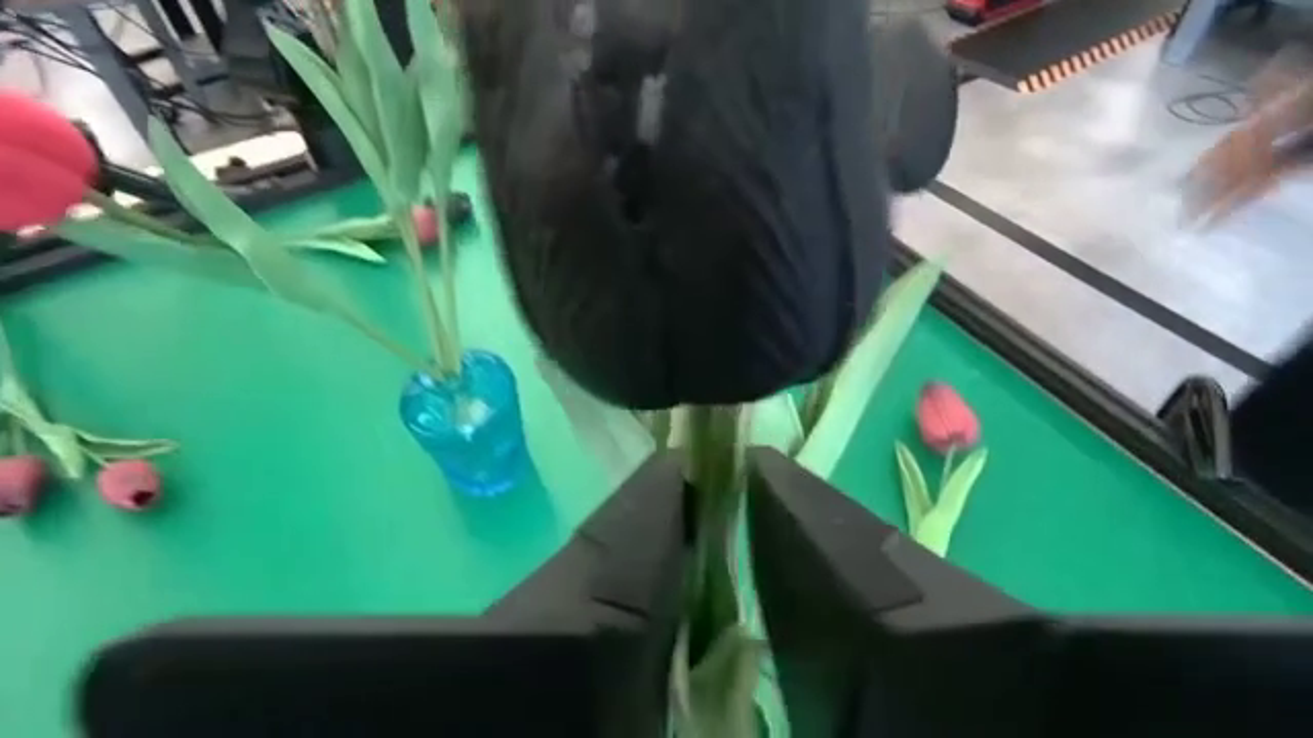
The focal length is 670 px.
- Set the gripper width for the pink tulip located at (946, 419): how wide is it?
[A] 1.6 centimeters
[B] 0.8 centimeters
[C] 3.3 centimeters
[D] 0.4 centimeters
- C
- Work out how long the pink tulip located at (946, 419) is.
[A] 9.7 centimeters
[B] 20.5 centimeters
[C] 4.6 centimeters
[D] 2.2 centimeters
- C
- how far apart the pink tulip located at (946, 419) and the maroon tulip located at (21, 468)
[A] 37.1 centimeters
[B] 104.2 centimeters
[C] 62.2 centimeters
- C
- What's the distance from my viewpoint to the maroon tulip located at (21, 468)?
[A] 26.7 centimeters
[B] 44.9 centimeters
- B
